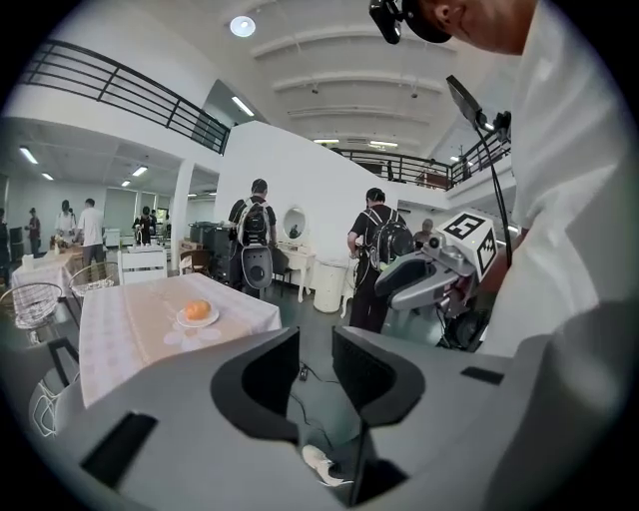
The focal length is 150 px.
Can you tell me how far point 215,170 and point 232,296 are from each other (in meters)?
3.895

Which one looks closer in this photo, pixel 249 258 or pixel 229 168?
pixel 249 258

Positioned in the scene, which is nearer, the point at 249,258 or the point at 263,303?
the point at 263,303

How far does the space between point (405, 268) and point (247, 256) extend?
1.562 meters

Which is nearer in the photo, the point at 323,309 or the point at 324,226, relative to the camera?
the point at 323,309

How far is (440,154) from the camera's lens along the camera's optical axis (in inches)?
159.21

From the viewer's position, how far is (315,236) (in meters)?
2.699

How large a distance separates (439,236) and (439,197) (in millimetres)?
4952

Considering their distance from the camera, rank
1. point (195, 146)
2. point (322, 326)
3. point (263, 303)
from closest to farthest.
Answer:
point (263, 303), point (322, 326), point (195, 146)

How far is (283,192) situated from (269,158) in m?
0.894

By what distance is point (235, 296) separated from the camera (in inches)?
26.21

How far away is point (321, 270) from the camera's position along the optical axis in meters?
2.149

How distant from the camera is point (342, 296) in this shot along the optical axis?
7.680 feet

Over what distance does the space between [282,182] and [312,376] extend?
10.154ft

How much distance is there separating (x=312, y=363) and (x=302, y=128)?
27.698 ft

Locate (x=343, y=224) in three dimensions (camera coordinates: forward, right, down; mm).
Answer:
(2557, 421, -523)

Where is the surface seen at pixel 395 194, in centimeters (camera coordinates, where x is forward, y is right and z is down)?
(233.3, 131.1, -103.7)

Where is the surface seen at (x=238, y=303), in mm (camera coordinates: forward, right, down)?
(610, -364, 223)

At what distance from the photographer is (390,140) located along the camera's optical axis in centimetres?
569.4

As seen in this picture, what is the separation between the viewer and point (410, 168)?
391.3 cm

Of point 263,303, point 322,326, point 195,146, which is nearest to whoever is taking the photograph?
point 263,303

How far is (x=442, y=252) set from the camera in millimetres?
195

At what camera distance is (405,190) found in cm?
383.3
